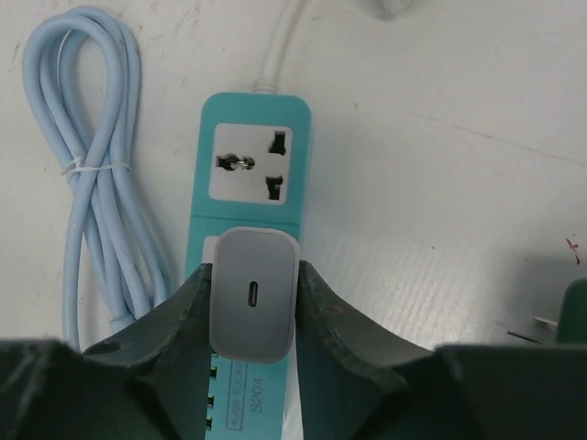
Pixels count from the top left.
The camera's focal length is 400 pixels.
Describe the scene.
Two dark gripper fingers are around a rounded grey-white piece with a small slot, above a teal power strip on a pale surface. A coiled light-blue cable lies to the left. A dark green object with metal parts is partly visible at the right edge, and a blurry grey object is at the top.

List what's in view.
power strip, bundled cable, grey-white block, dark gripper fingers, dark green object, blurry grey object

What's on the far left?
a bundled light-blue cable

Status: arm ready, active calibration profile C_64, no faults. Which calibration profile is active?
C_64

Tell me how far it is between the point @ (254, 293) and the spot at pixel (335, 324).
0.040 meters

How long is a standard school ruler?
about 30 cm

